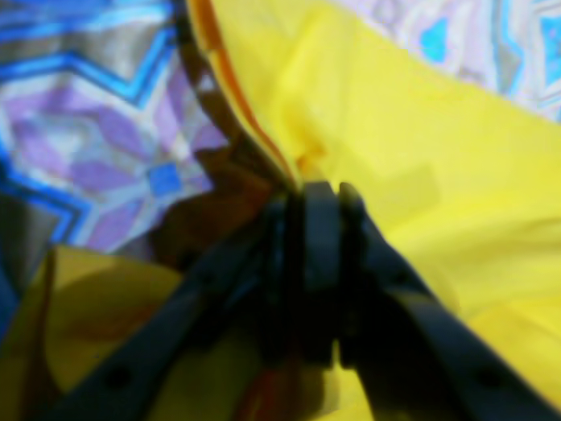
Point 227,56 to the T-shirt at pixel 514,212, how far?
12.1 cm
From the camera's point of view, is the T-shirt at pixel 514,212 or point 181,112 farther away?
the T-shirt at pixel 514,212
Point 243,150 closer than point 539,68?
yes
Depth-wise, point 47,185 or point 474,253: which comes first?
point 47,185
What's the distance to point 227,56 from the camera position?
11.8 cm
